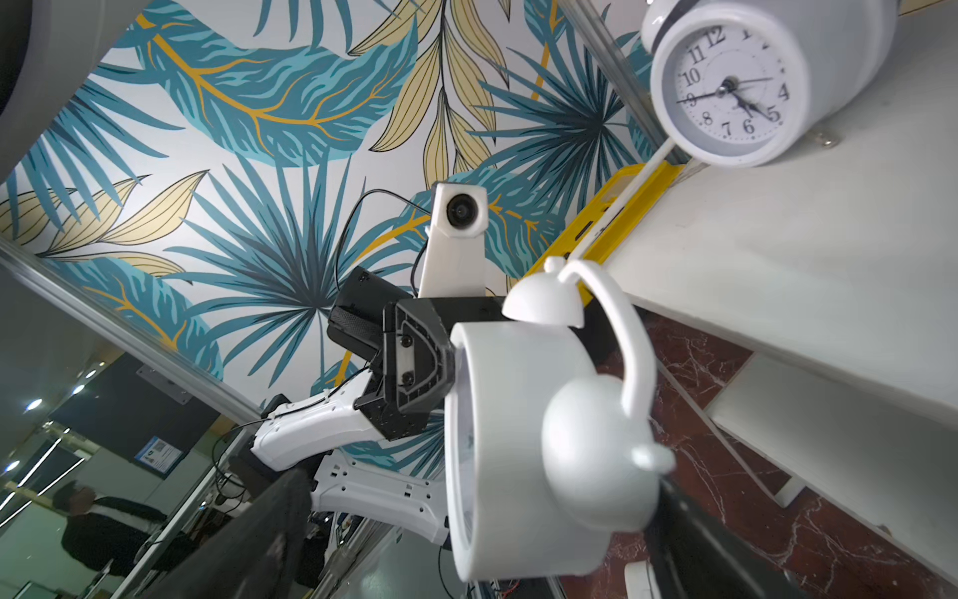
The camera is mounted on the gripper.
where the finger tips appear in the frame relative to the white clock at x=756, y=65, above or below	below
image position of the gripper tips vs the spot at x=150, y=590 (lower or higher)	higher
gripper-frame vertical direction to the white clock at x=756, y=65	up
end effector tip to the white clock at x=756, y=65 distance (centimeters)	21.3
